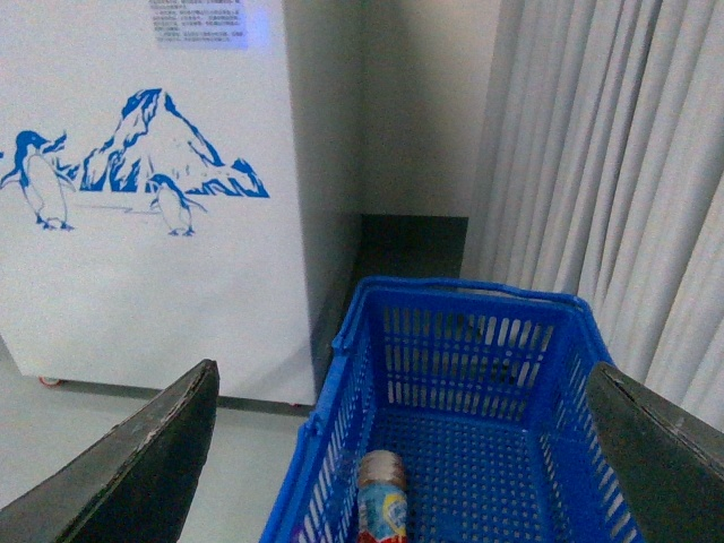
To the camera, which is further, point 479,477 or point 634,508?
point 479,477

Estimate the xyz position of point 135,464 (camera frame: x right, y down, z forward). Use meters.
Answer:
(-0.035, 0.029, 0.069)

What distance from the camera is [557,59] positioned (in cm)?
60.6

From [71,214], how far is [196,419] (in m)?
0.571

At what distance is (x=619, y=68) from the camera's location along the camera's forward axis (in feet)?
1.557

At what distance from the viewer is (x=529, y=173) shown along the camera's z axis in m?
0.737

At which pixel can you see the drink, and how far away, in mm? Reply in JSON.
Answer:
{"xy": [382, 497], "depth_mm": 566}

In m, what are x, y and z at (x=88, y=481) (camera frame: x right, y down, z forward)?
(-0.039, 0.029, 0.064)

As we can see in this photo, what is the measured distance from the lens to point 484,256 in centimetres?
101.4

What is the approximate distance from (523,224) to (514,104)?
0.680ft

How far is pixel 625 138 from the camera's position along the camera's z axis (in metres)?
0.480

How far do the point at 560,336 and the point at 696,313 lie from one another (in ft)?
0.484

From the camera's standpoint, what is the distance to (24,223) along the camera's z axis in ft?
1.833

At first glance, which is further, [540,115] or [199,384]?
[540,115]

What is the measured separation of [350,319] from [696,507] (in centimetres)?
49.8

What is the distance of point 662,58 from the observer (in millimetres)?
420

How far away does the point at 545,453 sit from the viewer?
0.626 meters

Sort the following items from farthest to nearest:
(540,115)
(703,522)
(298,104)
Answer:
(540,115)
(298,104)
(703,522)

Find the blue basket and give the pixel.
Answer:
[341, 430]
